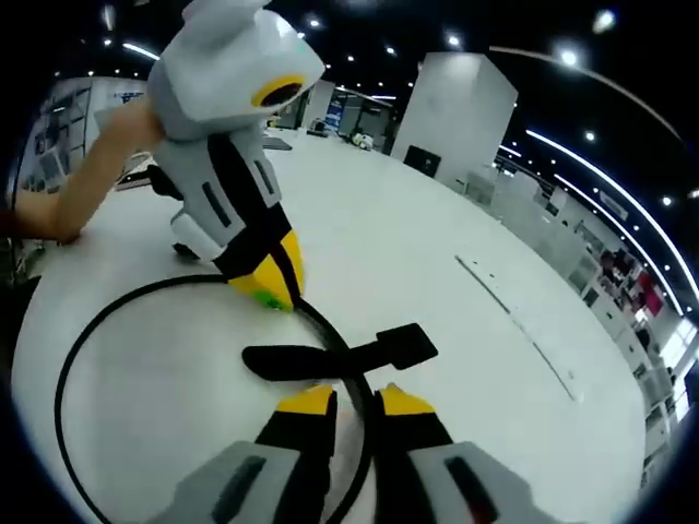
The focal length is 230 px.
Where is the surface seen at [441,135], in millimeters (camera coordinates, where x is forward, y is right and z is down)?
(2363, 1143, -1803)

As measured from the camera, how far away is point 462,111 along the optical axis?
2082 mm

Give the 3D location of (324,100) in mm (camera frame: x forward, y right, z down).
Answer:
(4625, -695, -4558)

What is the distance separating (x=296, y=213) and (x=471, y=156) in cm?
303.4

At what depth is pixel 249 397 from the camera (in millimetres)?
106

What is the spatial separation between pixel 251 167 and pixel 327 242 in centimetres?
13.8

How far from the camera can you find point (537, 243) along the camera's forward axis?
1.600m

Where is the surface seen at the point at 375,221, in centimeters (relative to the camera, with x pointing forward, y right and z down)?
(34.4, 3.6, -8.6)

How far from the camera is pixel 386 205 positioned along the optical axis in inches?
16.74

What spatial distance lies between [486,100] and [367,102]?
3588 mm

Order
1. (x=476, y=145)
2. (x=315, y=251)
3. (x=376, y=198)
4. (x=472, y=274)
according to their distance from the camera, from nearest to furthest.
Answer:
(x=315, y=251) → (x=472, y=274) → (x=376, y=198) → (x=476, y=145)

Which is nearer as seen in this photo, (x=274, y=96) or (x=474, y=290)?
(x=274, y=96)

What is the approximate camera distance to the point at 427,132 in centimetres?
248.4

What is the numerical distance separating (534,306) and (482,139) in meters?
3.047

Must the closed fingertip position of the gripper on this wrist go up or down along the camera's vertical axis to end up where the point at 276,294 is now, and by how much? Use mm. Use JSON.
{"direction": "up", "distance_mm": 45}

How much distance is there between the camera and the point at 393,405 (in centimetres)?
8.6

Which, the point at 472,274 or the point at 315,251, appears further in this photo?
the point at 472,274

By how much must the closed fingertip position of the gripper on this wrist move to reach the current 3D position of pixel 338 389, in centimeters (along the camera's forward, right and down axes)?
(0.0, -2.0, 1.2)

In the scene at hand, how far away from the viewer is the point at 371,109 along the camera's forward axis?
4671mm

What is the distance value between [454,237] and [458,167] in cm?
267.9

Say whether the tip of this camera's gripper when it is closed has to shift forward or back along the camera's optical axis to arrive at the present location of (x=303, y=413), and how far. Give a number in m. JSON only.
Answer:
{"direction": "back", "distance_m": 0.050}

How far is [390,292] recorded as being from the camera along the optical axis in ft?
0.711

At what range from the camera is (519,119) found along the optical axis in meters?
2.717

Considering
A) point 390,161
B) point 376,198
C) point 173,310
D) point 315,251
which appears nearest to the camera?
point 173,310

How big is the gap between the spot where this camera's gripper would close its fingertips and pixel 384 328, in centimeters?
5.5

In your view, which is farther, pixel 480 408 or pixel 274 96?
pixel 480 408

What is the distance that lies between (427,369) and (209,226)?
0.557 ft
